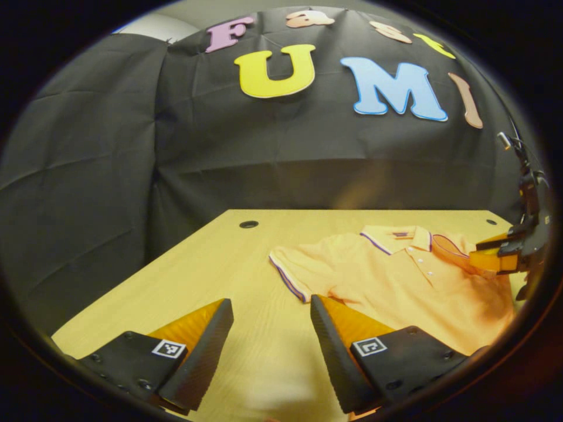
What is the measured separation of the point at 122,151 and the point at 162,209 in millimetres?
435

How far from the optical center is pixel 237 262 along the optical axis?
1.159ft

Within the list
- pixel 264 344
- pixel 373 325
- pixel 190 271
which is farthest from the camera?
pixel 190 271

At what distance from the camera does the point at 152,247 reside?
87.0 centimetres

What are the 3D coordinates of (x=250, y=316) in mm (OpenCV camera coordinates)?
(-39, 159, 210)

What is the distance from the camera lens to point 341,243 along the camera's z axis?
0.413 meters

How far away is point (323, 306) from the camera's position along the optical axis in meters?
0.117

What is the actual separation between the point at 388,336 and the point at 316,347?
0.446 feet

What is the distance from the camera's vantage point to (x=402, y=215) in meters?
0.531

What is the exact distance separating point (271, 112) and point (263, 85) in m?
0.163

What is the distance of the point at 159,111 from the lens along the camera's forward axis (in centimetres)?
70.2

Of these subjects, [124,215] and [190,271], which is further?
[124,215]

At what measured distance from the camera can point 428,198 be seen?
21.69 inches

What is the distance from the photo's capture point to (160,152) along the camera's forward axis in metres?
0.768

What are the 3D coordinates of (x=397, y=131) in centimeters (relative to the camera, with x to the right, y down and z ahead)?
(42.5, -32.7, 52.5)

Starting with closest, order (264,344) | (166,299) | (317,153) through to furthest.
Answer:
(264,344) < (166,299) < (317,153)

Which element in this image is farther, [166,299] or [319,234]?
[319,234]

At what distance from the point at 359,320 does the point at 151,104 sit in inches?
48.72

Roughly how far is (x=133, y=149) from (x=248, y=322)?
1008mm

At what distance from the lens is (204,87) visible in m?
0.640

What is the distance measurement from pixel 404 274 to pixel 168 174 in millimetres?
1001

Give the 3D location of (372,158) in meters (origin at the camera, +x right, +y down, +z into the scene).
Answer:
(0.319, -0.209, 0.580)

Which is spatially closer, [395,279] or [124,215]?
[395,279]
